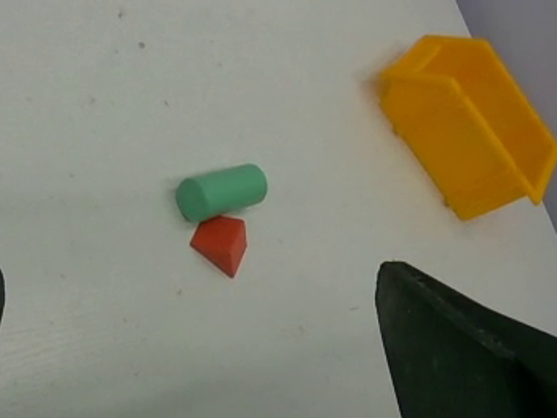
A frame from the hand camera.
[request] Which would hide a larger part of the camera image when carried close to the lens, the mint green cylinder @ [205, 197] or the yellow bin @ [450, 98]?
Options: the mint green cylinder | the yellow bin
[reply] the yellow bin
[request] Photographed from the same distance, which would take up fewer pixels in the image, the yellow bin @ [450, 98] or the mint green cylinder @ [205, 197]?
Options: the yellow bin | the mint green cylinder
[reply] the mint green cylinder
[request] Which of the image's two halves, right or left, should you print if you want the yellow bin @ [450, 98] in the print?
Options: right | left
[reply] right
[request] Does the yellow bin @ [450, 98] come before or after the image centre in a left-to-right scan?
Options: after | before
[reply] after
